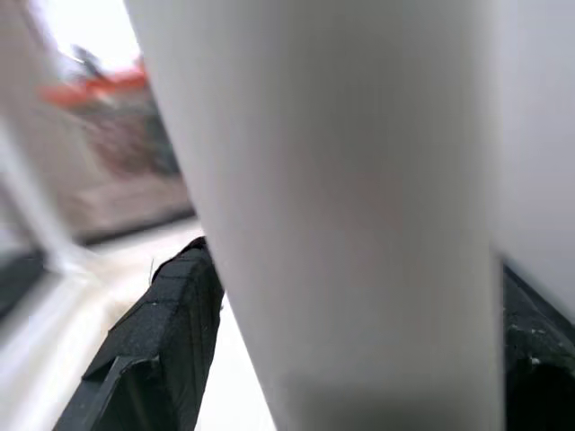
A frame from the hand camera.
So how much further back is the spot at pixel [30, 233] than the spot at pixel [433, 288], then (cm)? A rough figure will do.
about 44 cm
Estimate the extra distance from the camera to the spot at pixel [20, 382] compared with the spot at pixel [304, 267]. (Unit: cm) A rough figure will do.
about 30 cm
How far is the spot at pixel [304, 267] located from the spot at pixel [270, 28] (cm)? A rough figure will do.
about 3 cm
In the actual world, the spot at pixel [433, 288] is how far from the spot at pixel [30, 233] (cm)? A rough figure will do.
about 58 cm
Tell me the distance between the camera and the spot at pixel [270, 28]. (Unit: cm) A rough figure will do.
about 4 cm
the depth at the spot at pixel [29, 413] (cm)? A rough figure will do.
about 31 cm
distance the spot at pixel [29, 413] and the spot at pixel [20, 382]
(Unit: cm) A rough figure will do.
about 6 cm
